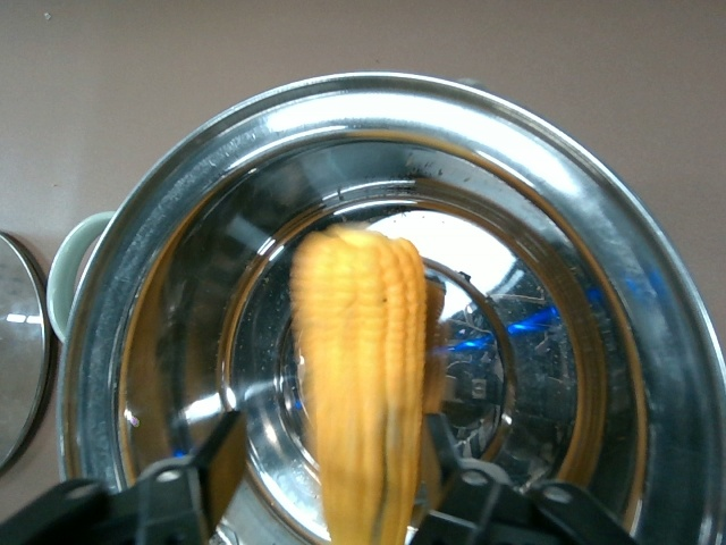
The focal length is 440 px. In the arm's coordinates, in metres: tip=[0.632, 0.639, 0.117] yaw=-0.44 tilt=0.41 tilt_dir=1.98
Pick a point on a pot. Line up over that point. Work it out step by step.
Pot: pixel (374, 148)
Going straight down, the gripper lands at: (347, 428)
Gap right in the picture ≈ 0.016 m
Gap up in the picture ≈ 0.112 m
Picture right, in the arm's axes = (cos(yaw), sin(yaw)) = (cos(-0.44), sin(-0.44)) = (0.905, -0.426)
Picture up, in the arm's axes = (-sin(yaw), cos(yaw)) = (0.426, 0.905)
Move = gap right · picture right + gap up · picture up = 0.016 · (0.905, -0.426) + 0.112 · (0.426, 0.905) = (0.062, 0.095) m
Target = tip + move = (0.632, 0.639) + (0.062, 0.095) = (0.694, 0.734) m
Length of the move = √(0.062² + 0.095²) = 0.113 m
Lined up before the move (within 0.02 m)? 0.113 ≥ 0.02, so no
